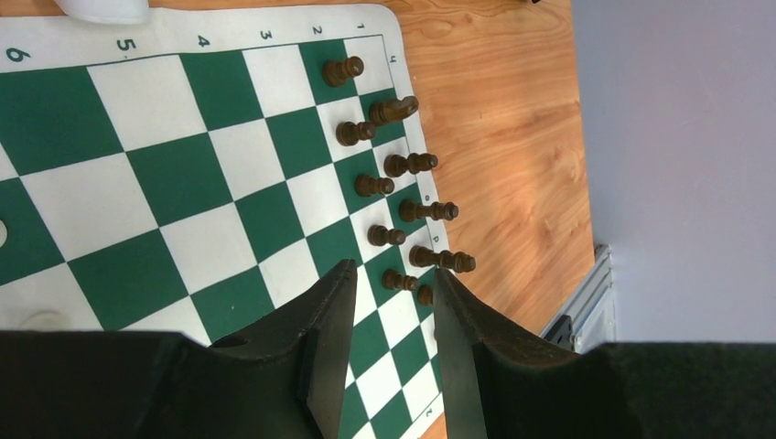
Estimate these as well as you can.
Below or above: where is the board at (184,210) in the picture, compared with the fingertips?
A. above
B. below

A

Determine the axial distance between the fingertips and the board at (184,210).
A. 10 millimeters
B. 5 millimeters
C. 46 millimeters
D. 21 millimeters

C

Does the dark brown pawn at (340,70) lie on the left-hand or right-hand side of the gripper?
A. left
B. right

A

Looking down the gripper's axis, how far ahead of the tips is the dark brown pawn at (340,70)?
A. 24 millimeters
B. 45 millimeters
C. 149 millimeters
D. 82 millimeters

C

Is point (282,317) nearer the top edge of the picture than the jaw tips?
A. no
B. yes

A

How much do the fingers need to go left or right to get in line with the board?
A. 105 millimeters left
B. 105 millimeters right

A

